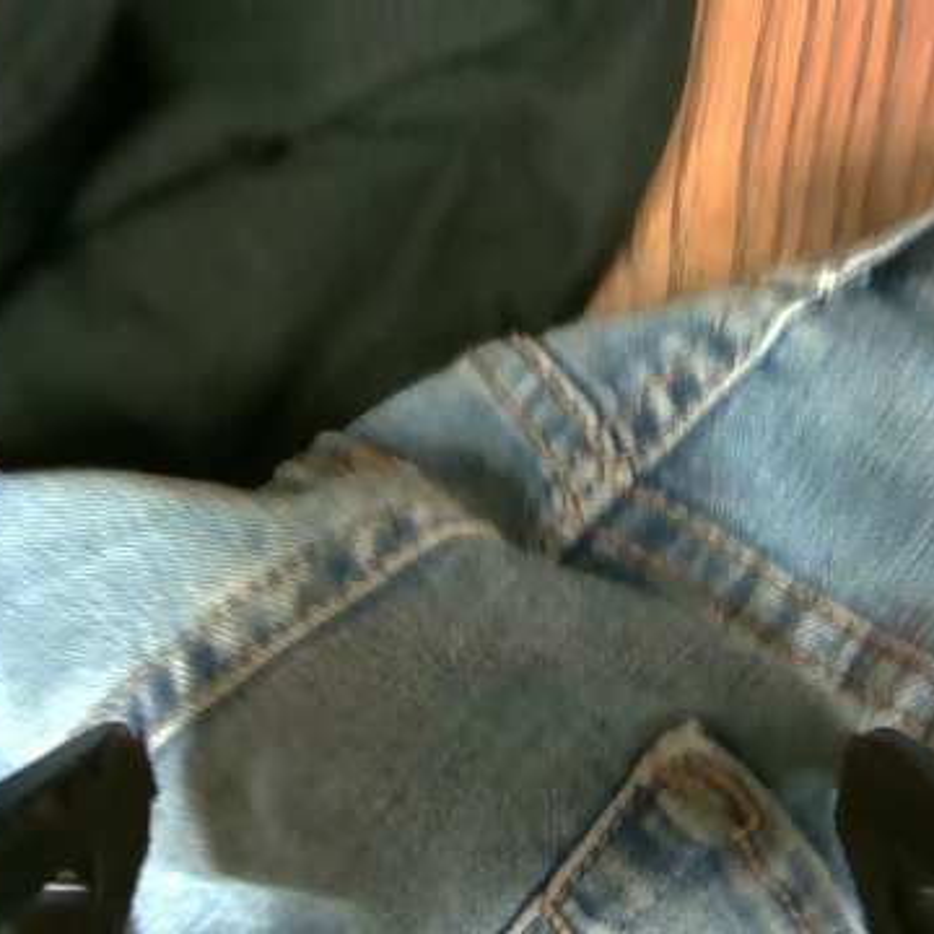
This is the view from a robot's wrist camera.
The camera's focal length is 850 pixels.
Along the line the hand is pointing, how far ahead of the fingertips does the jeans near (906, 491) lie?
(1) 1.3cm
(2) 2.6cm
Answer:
(2) 2.6cm
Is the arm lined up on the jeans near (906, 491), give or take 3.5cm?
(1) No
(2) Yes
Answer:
(1) No
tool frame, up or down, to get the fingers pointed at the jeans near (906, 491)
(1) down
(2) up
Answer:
(2) up
